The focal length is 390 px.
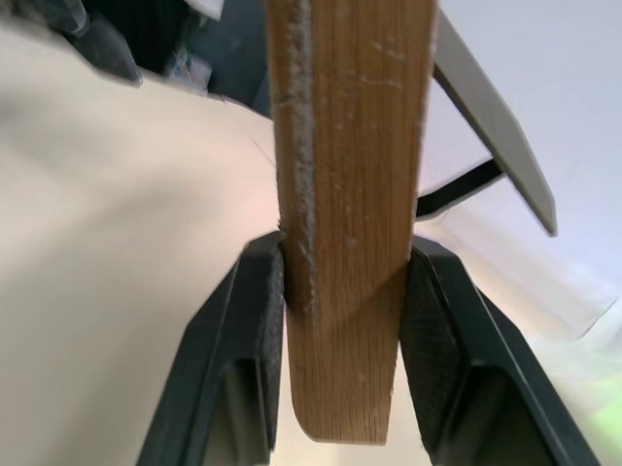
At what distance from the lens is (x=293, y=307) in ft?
0.283

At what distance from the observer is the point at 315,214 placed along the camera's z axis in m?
0.075

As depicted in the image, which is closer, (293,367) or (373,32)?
(373,32)

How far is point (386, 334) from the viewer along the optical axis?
0.286 feet

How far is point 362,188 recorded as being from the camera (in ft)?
0.240

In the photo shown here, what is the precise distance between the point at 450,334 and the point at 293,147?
4.2 centimetres

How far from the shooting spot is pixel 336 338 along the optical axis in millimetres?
88

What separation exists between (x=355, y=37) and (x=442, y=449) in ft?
0.240

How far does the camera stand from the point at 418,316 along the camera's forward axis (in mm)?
75

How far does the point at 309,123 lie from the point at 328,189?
1.3 centimetres

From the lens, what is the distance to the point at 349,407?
0.102 meters

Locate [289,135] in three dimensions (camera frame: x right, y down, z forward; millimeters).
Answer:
(-3, -18, 71)

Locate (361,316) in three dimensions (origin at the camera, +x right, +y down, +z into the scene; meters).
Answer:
(0.012, 0.019, 0.085)

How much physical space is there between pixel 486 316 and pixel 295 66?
0.053 m

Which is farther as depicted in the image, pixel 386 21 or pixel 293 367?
pixel 293 367

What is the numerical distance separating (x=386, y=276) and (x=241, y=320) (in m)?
0.033

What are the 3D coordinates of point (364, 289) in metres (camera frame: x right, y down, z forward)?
(0.012, 0.012, 0.081)

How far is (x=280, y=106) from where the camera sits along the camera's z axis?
0.228 feet

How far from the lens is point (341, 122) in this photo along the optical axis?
2.73 inches

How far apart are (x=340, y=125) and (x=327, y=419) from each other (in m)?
0.079
